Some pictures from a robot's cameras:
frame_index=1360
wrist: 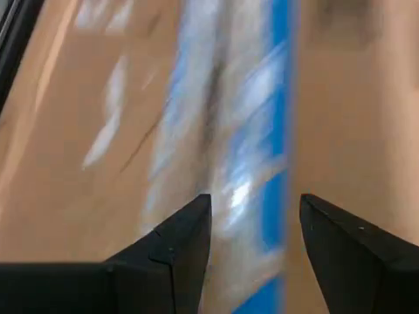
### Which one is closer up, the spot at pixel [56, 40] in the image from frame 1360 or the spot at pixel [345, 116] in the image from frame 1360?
The spot at pixel [345, 116] in the image from frame 1360.

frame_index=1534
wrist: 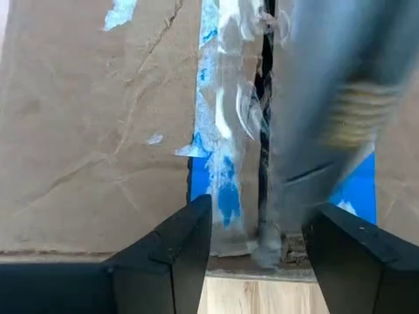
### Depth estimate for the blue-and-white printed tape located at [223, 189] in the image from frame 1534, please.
108 mm.

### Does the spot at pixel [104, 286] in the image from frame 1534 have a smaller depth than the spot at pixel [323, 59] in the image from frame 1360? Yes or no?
Yes.

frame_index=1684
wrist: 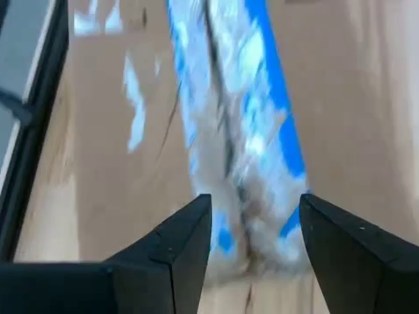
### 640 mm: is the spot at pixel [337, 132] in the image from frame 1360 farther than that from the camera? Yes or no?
No.

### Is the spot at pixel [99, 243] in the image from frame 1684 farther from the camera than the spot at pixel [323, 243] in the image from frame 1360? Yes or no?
Yes.

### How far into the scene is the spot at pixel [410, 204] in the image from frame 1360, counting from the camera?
274 mm.

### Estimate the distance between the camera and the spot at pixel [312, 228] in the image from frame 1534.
91 mm.

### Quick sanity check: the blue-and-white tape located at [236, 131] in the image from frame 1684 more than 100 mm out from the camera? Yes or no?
Yes.

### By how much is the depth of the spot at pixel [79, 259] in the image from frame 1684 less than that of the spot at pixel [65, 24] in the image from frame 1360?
75 mm.

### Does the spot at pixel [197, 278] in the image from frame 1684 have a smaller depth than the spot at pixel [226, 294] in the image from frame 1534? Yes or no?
Yes.

